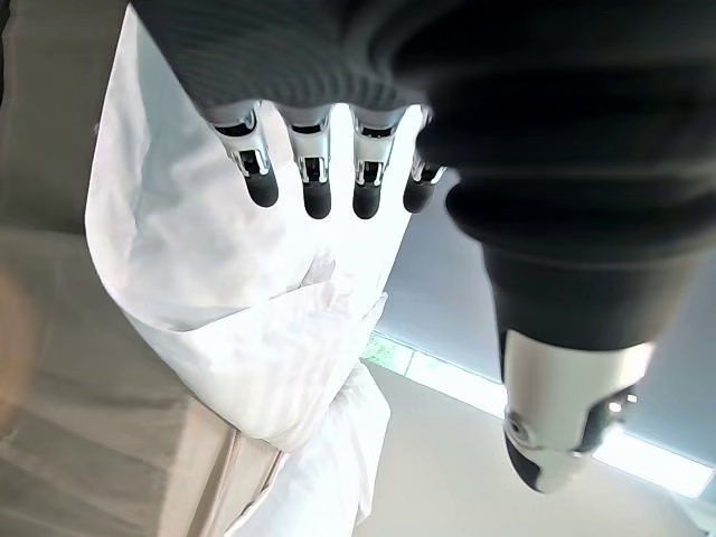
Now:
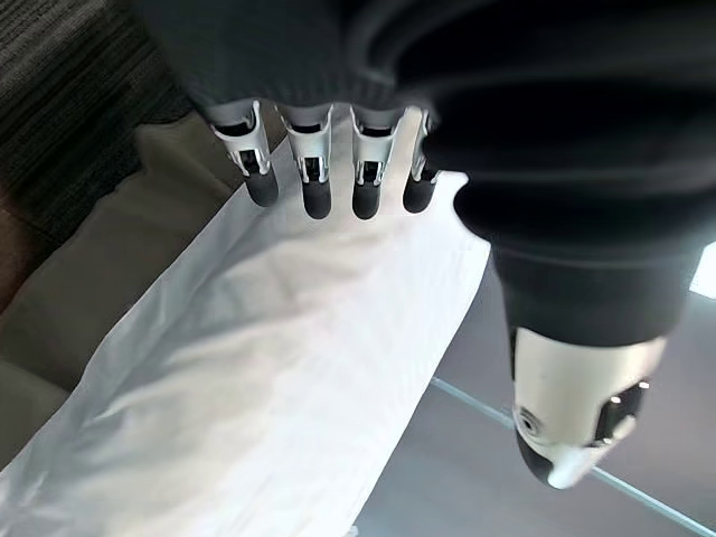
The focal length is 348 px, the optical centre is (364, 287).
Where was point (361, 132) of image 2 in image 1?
on the gripper
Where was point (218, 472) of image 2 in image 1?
[248, 371]
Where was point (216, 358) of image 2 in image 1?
[217, 290]
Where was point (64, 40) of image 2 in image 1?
out of view
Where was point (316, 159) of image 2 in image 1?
on the gripper
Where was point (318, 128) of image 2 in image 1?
on the gripper
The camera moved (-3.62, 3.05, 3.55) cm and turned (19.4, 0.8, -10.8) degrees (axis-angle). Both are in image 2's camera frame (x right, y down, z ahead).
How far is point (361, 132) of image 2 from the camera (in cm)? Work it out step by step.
Match in image 1: it moves with the camera, so can't triangulate
Estimated depth ~ 12.7 cm
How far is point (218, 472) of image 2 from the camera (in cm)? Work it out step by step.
Match in image 1: (248, 371)
Lens distortion: small
Corrected for the turn = (248, 371) rotated by (-19.4, -0.8, 10.8) degrees = (197, 483)
Parallax in x = 197 - 218 = -21 px
Pixels from centre = 197 - 364 = -167 px
Depth = (focal length * move right - pixels from centre * move ahead) / parallax = (348 * (-3.62) - (-167) * 3.55) / (-21) = (-1259.76 - (-592.85)) / (-21) = -666.91 / (-21) = 31.8 cm
